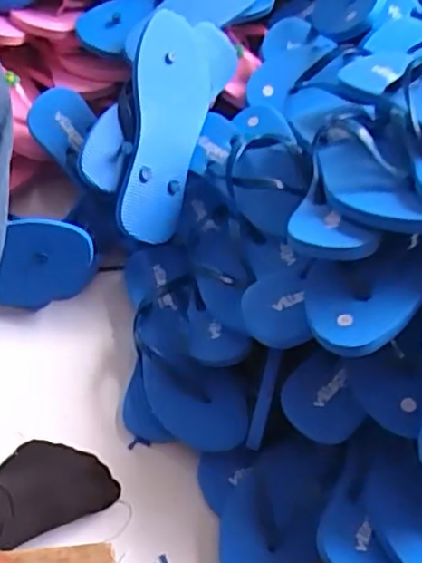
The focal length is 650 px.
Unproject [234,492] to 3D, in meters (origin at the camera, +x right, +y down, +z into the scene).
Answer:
(0.021, 0.201, 0.628)

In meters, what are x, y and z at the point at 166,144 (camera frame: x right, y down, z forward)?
(-0.050, -0.146, 0.701)

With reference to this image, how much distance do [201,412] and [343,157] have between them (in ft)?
0.888

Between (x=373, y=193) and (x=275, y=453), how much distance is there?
258 mm

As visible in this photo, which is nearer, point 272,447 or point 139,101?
point 272,447

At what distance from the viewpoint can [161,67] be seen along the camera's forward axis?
701mm

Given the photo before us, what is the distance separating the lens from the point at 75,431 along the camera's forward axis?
663 mm

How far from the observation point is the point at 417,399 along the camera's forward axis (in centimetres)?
56.4

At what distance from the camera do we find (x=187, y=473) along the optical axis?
644mm

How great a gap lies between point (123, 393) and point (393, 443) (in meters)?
0.262

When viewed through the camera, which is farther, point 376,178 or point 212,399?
point 212,399

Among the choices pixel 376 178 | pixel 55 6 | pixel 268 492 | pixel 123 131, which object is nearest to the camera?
pixel 376 178

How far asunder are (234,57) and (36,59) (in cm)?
25.6

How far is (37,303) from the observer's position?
0.695 metres

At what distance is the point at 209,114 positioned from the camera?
730 mm

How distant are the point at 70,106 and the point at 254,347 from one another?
1.116 feet

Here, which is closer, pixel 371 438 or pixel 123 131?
pixel 371 438

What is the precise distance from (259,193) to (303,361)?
0.164 meters

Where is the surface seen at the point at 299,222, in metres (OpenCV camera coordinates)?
(0.070, -0.048, 0.552)

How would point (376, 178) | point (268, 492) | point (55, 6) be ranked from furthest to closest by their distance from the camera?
point (55, 6) → point (268, 492) → point (376, 178)

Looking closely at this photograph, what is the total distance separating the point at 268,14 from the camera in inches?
31.87

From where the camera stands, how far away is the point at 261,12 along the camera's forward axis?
80.4 cm

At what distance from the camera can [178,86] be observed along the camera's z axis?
28.15 inches
